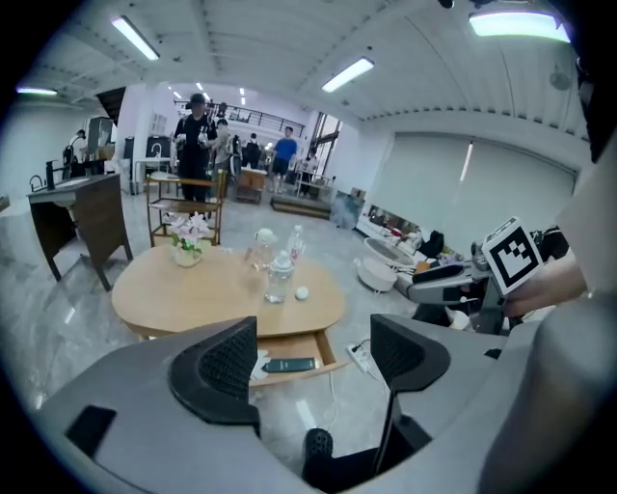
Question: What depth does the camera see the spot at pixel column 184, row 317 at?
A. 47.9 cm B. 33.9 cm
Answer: B

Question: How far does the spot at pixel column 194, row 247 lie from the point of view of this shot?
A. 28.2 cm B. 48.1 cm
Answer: B

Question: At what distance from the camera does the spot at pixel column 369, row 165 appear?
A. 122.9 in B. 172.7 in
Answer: A

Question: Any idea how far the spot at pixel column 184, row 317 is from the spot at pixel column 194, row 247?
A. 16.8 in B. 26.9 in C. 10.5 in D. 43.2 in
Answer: C

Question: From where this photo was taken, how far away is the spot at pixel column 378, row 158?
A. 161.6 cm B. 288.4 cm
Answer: B

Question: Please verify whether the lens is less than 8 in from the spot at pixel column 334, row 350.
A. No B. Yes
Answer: A

